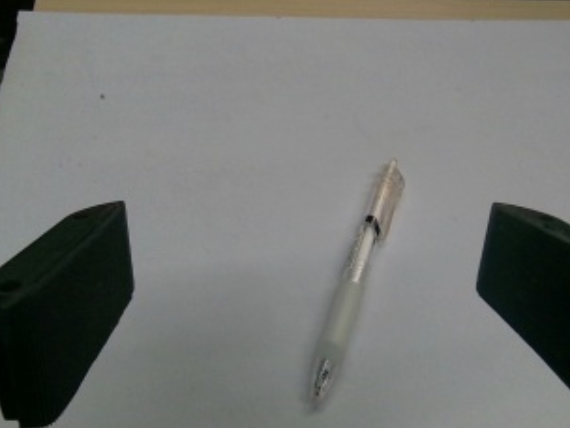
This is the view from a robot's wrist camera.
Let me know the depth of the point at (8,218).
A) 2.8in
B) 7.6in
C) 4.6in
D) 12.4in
B) 7.6in
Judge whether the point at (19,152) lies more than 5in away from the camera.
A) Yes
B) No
A) Yes
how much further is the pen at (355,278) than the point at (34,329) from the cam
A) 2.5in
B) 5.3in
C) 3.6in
B) 5.3in
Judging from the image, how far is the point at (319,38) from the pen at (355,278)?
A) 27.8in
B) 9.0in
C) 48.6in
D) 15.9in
B) 9.0in
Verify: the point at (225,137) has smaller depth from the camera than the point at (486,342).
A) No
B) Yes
A) No
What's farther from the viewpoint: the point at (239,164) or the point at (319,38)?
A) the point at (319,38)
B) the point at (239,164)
A) the point at (319,38)
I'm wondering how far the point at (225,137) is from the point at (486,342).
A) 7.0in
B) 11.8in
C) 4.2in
A) 7.0in
